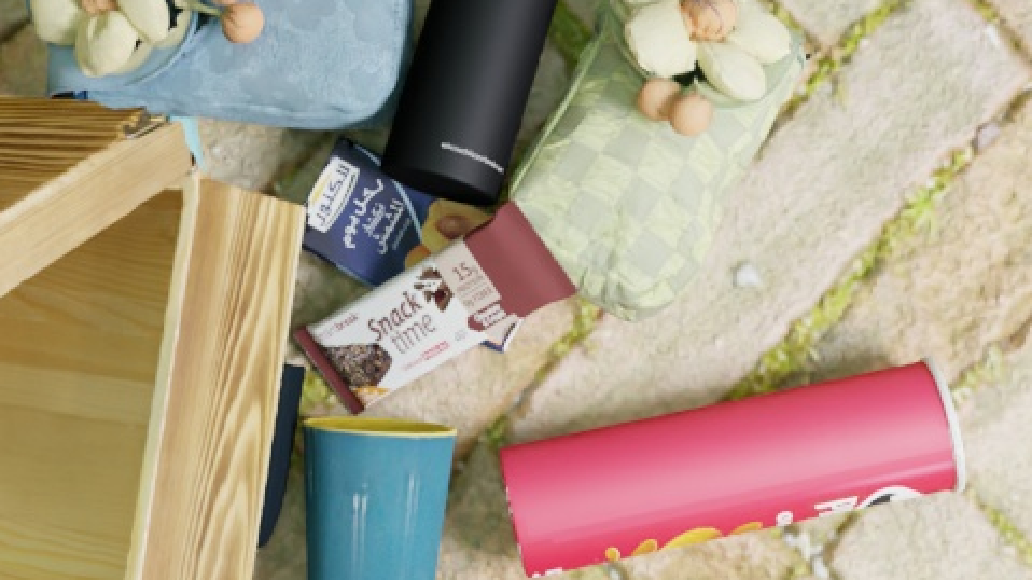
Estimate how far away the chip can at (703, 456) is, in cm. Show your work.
Opposite edges: (511, 512), (955, 421)
Real size across the line of sight ≈ 22.7 cm
Size in pixels = √((955 − 511)² + (512 − 421)²) = 453 px
Focal length ≈ 1980 px
Depth = focal length × real size / size in pixels = 1980 × 22.7 / 453 = 99.2 cm
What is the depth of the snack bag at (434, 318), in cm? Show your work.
Opposite edges: (325, 380), (546, 244)
Real size across the line of sight ≈ 13.0 cm
Size in pixels = √((546 − 325)² + (380 − 244)²) = 259 px
Depth = focal length × real size / size in pixels = 1980 × 13.0 / 259 = 99.4 cm
